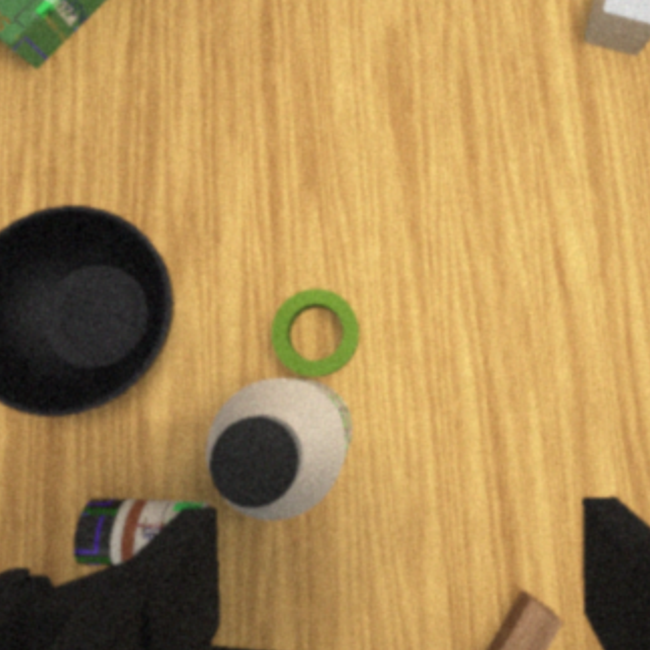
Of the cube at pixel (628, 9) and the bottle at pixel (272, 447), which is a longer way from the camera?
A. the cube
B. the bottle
A. the cube
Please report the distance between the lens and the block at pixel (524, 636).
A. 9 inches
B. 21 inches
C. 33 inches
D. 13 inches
D. 13 inches
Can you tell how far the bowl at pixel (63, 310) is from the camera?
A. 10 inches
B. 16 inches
B. 16 inches
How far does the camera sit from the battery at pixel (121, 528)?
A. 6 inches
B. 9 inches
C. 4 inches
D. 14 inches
D. 14 inches
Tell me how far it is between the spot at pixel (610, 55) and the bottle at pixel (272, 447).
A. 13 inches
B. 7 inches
A. 13 inches
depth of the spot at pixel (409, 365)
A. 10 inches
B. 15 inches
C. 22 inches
B. 15 inches
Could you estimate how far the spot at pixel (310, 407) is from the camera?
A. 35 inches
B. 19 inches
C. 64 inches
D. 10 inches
D. 10 inches
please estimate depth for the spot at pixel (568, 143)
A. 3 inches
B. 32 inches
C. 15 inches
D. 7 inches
C. 15 inches
